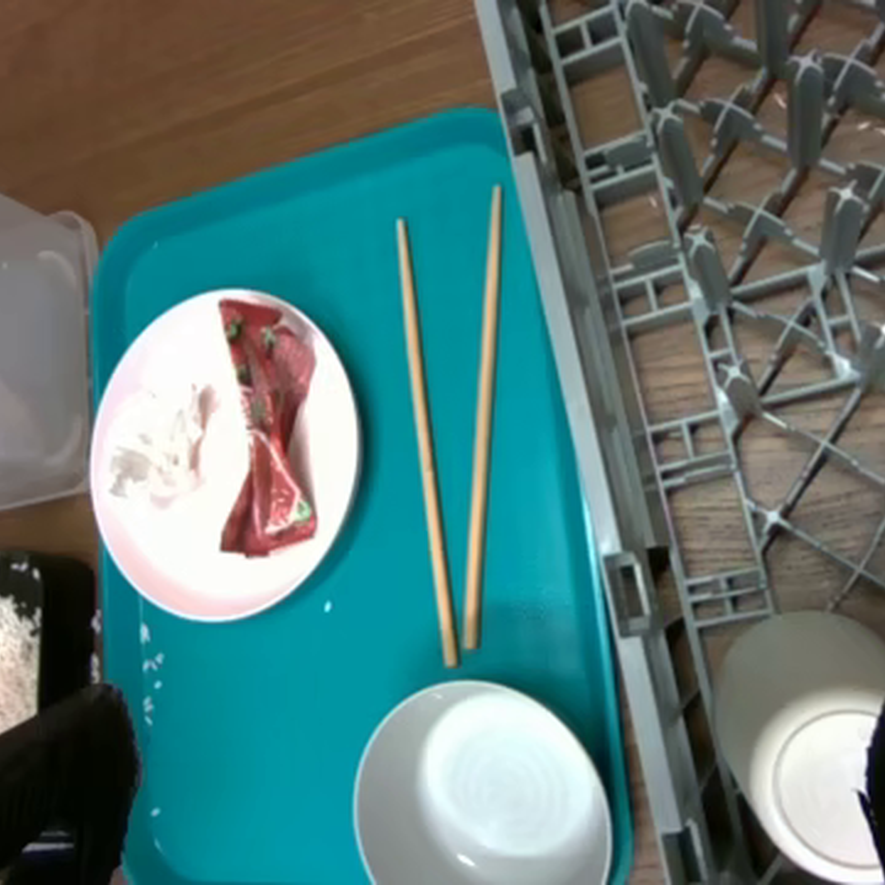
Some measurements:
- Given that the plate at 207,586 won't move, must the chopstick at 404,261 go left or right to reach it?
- Left
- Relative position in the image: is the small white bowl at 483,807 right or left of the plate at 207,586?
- Right
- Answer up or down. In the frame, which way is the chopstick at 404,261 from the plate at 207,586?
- Up
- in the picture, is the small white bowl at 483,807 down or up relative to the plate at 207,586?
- Down
